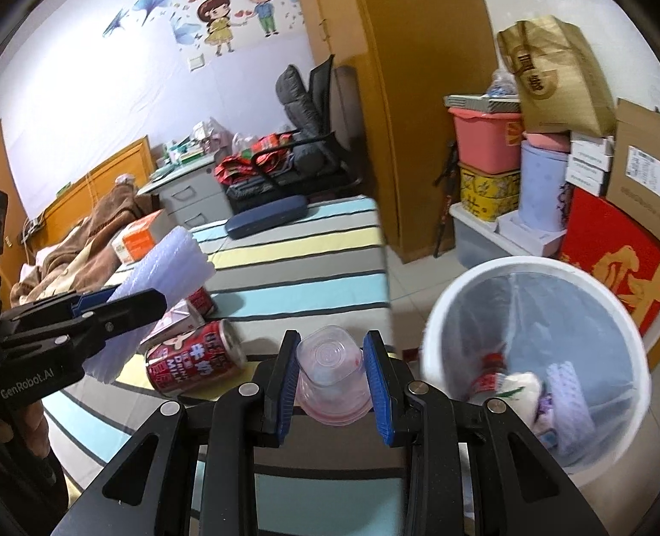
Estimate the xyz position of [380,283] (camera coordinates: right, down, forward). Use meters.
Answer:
(0.053, 0.016, 0.272)

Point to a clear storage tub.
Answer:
(476, 243)

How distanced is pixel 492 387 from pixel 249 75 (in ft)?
5.34

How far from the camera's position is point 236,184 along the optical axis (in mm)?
860

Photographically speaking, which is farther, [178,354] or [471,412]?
[178,354]

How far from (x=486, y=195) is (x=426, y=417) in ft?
2.88

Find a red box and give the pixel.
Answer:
(613,264)

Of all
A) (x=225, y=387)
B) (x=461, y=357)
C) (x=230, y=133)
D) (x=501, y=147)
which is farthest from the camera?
(x=230, y=133)

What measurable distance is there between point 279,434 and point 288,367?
2.9 cm

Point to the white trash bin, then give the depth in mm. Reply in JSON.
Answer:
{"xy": [536, 273], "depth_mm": 227}

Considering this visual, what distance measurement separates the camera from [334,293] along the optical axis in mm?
275

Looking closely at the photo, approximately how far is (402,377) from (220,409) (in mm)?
60

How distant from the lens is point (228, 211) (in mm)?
1085

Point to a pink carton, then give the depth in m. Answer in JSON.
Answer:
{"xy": [177, 322], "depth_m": 0.212}

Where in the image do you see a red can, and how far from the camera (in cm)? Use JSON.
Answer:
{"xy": [194, 358], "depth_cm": 18.1}

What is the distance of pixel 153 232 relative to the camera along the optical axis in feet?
1.47

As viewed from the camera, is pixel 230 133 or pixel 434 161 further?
pixel 230 133

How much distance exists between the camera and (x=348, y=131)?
3.516ft

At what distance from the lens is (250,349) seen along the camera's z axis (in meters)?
0.23

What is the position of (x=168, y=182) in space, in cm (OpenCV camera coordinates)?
(-68.6, -36.8, 92.8)

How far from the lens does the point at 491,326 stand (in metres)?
0.28

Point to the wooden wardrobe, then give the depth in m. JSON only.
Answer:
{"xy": [404, 119], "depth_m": 0.722}

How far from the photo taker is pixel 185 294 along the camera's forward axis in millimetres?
138
